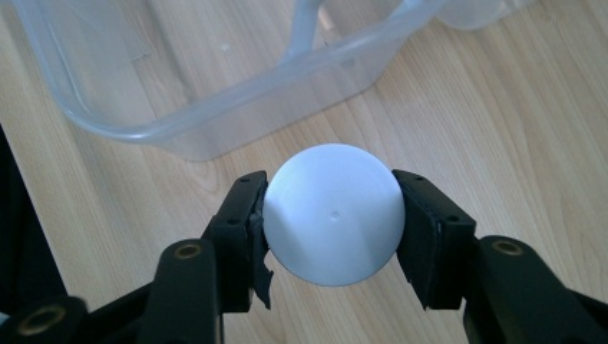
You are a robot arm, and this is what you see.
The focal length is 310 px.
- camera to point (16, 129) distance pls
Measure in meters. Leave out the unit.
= 0.222
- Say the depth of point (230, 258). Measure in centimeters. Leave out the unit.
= 7.3
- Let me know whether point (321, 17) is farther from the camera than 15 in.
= no
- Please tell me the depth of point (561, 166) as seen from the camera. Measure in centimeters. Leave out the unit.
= 24.0
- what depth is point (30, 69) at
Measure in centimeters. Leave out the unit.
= 22.8
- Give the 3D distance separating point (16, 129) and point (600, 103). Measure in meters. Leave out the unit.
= 0.444
